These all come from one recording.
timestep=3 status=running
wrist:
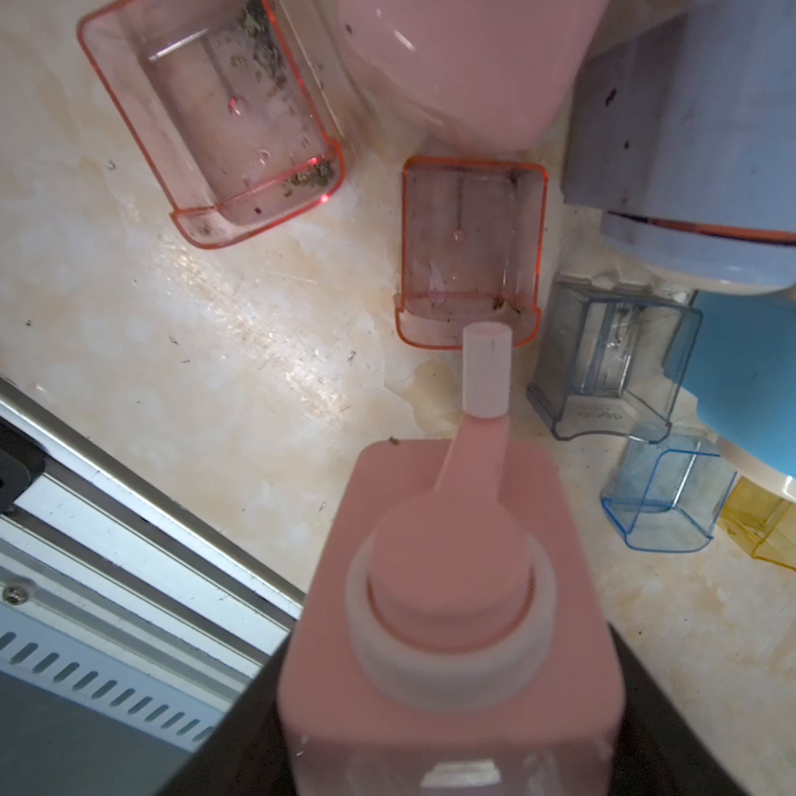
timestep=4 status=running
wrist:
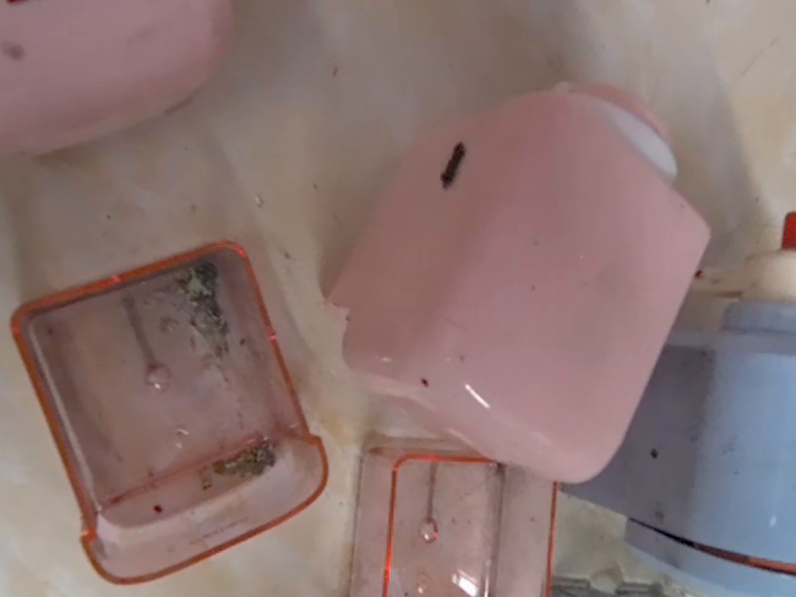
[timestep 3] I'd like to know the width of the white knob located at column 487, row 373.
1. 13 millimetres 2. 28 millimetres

1

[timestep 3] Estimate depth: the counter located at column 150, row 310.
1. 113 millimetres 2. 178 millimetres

2

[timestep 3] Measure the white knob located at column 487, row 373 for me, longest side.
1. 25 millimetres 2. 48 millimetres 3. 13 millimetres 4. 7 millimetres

1

